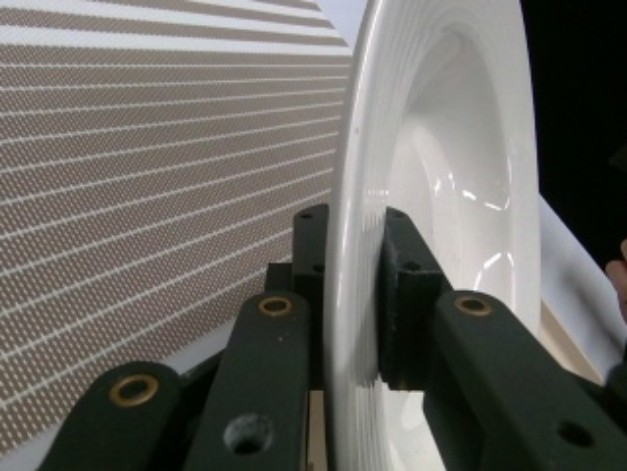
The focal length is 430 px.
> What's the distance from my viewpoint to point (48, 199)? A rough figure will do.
Close to 16 cm.
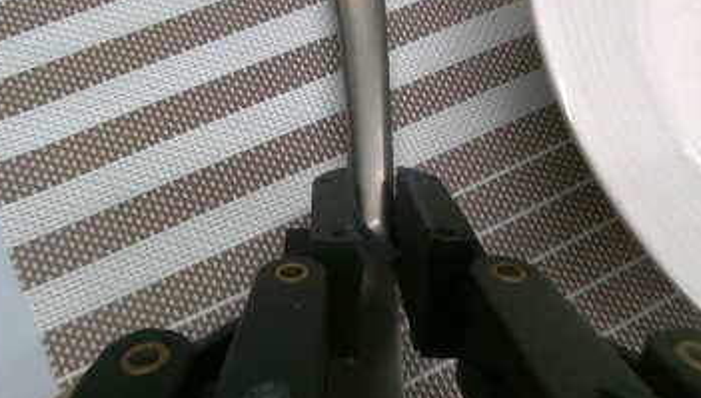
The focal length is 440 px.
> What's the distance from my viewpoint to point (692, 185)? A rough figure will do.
Close to 10 cm.
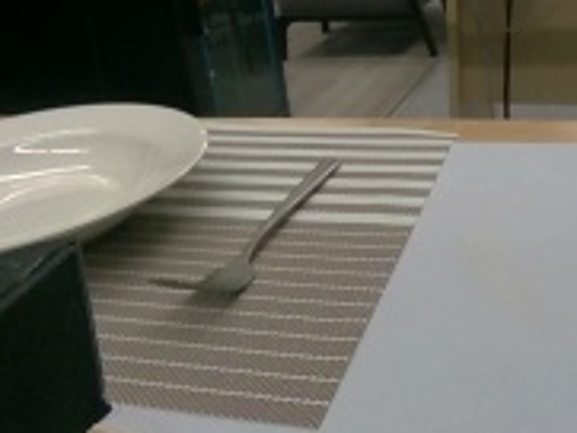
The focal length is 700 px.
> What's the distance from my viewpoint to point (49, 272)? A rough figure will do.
Close to 8 cm.
